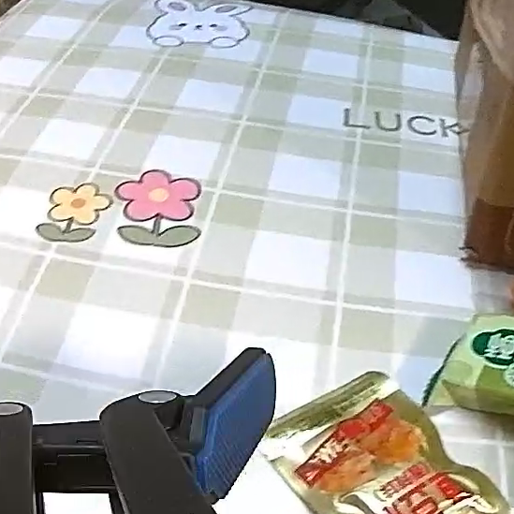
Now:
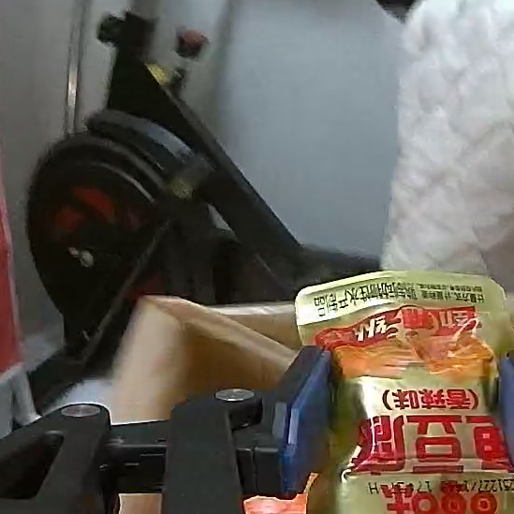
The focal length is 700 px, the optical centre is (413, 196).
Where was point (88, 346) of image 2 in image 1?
hidden
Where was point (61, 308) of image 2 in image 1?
out of view
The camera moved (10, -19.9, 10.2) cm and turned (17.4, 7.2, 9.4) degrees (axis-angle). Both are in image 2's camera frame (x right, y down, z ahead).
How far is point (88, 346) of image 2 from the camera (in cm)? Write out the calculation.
Same point in image 1: hidden, so can't triangulate
Depth by eye: about 128.7 cm
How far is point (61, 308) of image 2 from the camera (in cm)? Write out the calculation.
Same point in image 1: out of view, so can't triangulate
Depth by eye: about 130.5 cm
